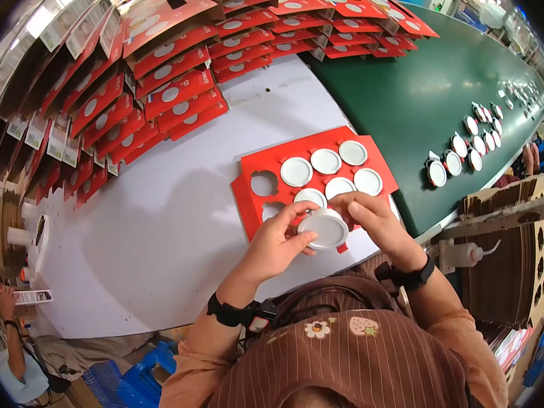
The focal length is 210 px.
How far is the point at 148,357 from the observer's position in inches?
34.41

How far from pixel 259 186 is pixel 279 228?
0.716 ft

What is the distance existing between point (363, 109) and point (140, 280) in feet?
2.735

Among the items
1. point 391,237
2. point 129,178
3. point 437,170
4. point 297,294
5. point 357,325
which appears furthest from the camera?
point 129,178

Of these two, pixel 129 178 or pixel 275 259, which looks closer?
pixel 275 259

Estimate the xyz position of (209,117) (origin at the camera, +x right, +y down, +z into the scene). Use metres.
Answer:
(-0.166, -0.234, 0.510)

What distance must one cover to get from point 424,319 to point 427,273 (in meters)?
0.084

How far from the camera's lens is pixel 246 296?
28.1 cm

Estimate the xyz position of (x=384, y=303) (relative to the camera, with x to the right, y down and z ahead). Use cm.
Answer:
(22.3, 19.4, 33.4)

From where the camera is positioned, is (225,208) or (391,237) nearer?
(391,237)

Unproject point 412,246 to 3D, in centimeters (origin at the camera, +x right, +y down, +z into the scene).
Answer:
(21.1, 6.3, 25.8)

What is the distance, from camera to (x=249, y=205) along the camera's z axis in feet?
1.580

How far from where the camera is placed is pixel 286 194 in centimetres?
46.9

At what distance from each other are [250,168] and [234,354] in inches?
15.84

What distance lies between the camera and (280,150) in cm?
51.1

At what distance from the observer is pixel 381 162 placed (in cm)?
48.0

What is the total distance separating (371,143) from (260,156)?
298 mm

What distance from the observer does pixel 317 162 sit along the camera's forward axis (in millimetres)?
482

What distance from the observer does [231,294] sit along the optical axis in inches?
10.68

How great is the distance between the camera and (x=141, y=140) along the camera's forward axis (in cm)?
46.6

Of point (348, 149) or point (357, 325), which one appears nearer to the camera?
point (357, 325)

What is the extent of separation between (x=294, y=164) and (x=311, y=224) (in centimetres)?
22.8

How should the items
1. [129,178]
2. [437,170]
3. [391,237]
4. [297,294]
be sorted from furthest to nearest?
1. [129,178]
2. [437,170]
3. [297,294]
4. [391,237]
